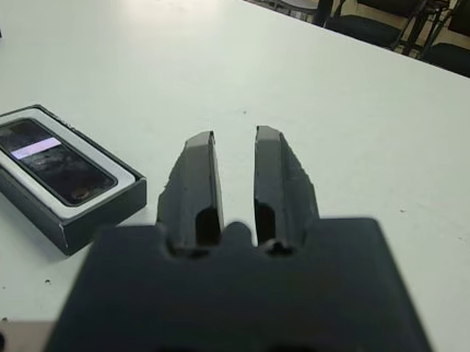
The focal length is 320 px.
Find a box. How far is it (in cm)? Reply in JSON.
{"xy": [71, 230], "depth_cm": 14.9}
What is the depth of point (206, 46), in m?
0.43
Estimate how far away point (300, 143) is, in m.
0.27
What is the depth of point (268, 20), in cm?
59.6
